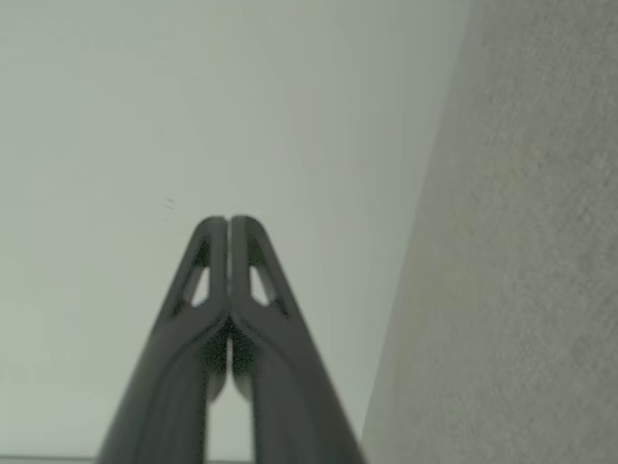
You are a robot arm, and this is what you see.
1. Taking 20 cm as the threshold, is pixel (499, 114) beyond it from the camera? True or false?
True.
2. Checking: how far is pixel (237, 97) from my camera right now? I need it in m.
About 0.611 m.
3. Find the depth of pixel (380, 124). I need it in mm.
Maybe 650 mm.
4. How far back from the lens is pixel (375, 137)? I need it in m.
Estimated at 0.661 m.
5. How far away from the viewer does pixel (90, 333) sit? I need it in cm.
Roughly 74.4 cm.
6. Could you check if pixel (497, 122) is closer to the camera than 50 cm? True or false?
True.
